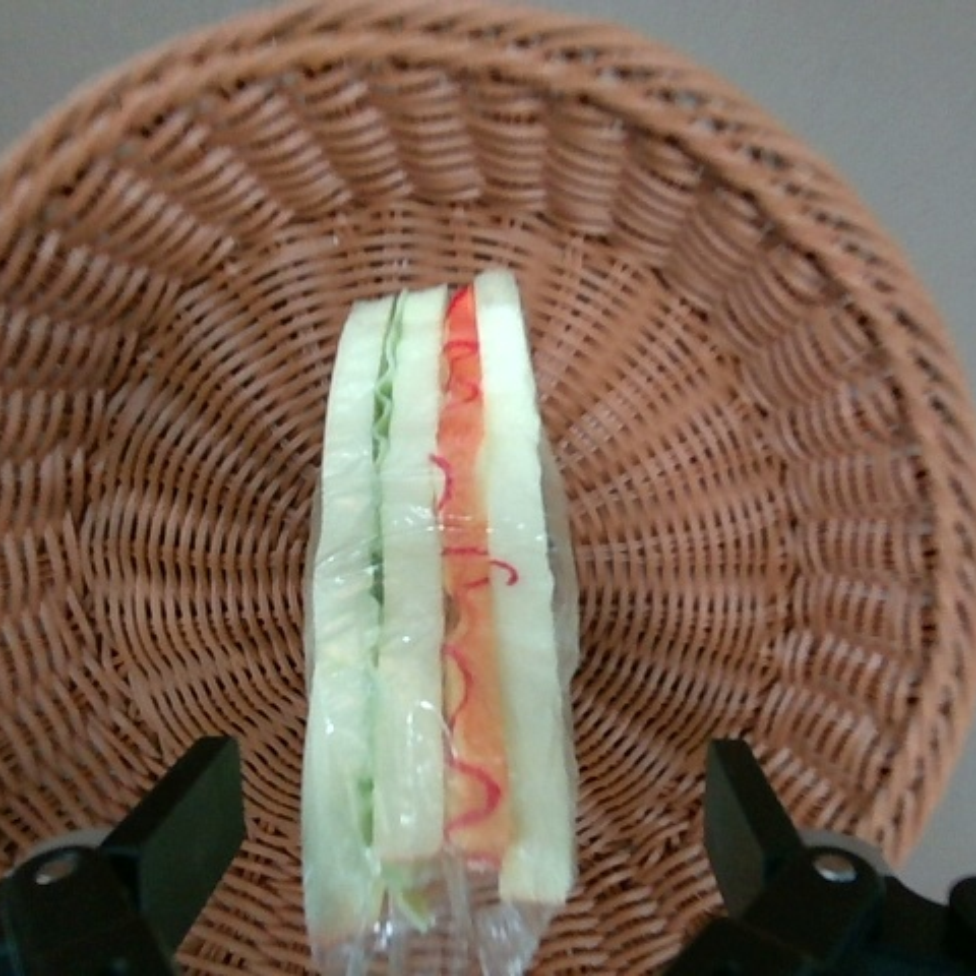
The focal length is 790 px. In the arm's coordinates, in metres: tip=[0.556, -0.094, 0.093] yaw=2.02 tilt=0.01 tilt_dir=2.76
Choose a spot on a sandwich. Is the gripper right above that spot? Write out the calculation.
Sandwich: pixel (436, 631)
Going straight down, the gripper lands at: (479, 751)
Error right in the image ≈ -0.007 m
Error up in the image ≈ 0.029 m
Image right, in the arm's axes = (cos(yaw), sin(yaw)) = (cos(2.02), sin(2.02)) = (-0.434, 0.901)
Image up, in the arm's axes = (-sin(yaw), cos(yaw)) = (-0.901, -0.434)
Move = error right * image right + error up * image up = -0.007 * (-0.434, 0.901) + 0.029 * (-0.901, -0.434) = (-0.023, -0.019) m
Target = tip + move = (0.556, -0.094) + (-0.023, -0.019) = (0.533, -0.113) m
Length of the move = sqrt((-0.023)^2 + (-0.019)^2) = 0.030 m
Lined up (within 0.02 m)? 0.030 >= 0.02, so no
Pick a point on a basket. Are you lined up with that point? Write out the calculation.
Basket: pixel (777, 407)
Going straight down, the gripper lands at: (479, 751)
Error right in the image ≈ 0.084 m
Error up in the image ≈ 0.066 m
Image right, in the arm's axes = (cos(yaw), sin(yaw)) = (cos(2.02), sin(2.02)) = (-0.434, 0.901)
Image up, in the arm's axes = (-sin(yaw), cos(yaw)) = (-0.901, -0.434)
Move = error right * image right + error up * image up = 0.084 * (-0.434, 0.901) + 0.066 * (-0.901, -0.434) = (-0.096, 0.047) m
Target = tip + move = (0.556, -0.094) + (-0.096, 0.047) = (0.460, -0.047) m
Length of the move = sqrt((-0.096)^2 + 0.047^2) = 0.107 m
Lined up (within 0.02 m)? 0.107 >= 0.02, so no
